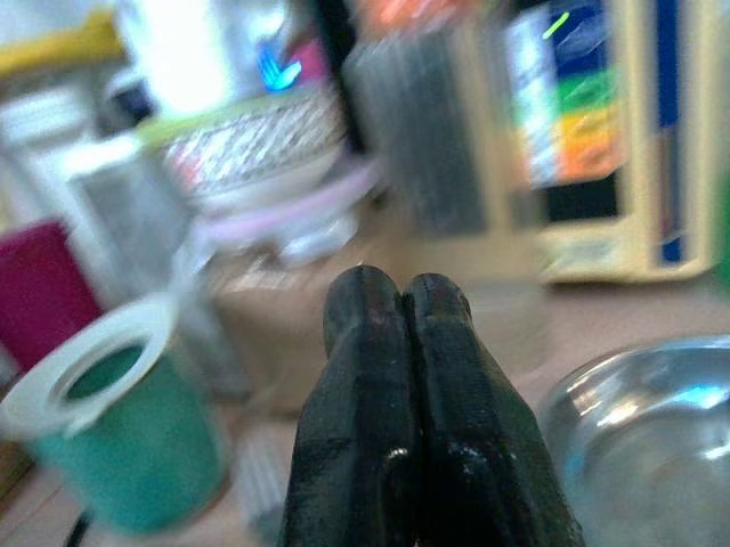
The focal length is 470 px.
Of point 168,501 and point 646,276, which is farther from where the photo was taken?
point 646,276

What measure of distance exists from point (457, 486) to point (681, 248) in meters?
0.292

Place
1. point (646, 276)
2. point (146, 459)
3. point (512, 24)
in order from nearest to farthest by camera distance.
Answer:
point (146, 459), point (512, 24), point (646, 276)

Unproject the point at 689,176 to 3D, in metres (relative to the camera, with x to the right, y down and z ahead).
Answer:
(0.184, -0.056, 0.260)

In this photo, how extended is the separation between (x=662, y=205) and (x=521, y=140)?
9.2 centimetres

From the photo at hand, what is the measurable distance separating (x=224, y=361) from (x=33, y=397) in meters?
0.105

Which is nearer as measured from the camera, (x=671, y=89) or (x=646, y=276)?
(x=671, y=89)

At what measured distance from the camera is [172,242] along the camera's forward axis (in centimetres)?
28.8

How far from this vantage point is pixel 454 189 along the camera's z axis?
25.0cm

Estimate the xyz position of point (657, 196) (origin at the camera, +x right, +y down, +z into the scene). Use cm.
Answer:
(17.2, -4.6, 27.0)

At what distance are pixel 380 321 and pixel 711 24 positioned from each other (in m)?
0.264

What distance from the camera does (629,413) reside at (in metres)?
0.210

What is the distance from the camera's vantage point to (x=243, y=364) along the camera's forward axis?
0.285m

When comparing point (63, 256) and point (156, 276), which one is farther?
point (63, 256)

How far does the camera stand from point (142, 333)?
0.254m

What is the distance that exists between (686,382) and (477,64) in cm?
18.2

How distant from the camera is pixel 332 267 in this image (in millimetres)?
241

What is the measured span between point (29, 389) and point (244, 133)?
0.174 m

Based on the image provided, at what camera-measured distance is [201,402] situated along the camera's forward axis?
252 mm

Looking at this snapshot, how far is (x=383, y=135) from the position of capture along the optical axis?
0.242 m

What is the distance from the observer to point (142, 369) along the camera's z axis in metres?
0.217

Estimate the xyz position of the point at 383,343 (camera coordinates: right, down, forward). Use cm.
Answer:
(0.2, 1.1, 6.9)

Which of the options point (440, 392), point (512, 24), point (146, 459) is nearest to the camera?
point (440, 392)
